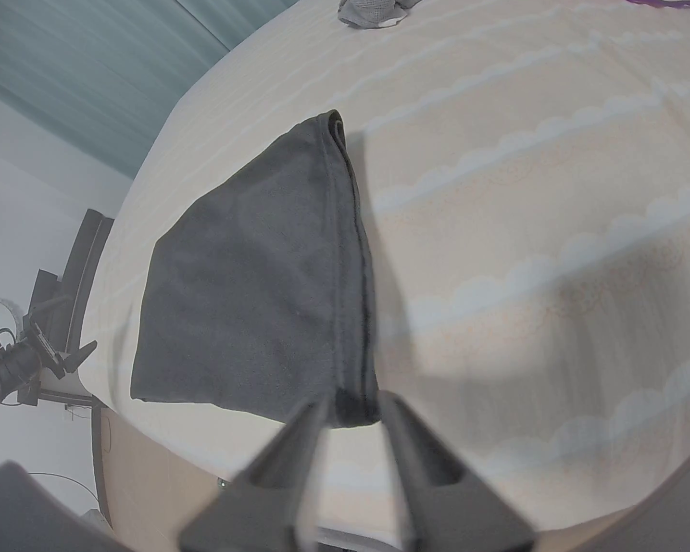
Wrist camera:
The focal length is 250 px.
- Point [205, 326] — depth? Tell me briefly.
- Looks like 20.6 cm.
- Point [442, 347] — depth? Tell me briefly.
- Looks like 11.3 cm.
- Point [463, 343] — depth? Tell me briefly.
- Looks like 10.9 cm.
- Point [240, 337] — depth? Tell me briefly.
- Looks like 18.2 cm.
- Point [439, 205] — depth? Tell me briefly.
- Looks like 13.6 cm.
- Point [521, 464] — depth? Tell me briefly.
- Looks like 7.8 cm.
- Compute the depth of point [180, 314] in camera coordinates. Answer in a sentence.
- Its depth is about 23.3 cm.
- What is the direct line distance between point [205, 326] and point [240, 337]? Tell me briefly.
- ~5.2 cm
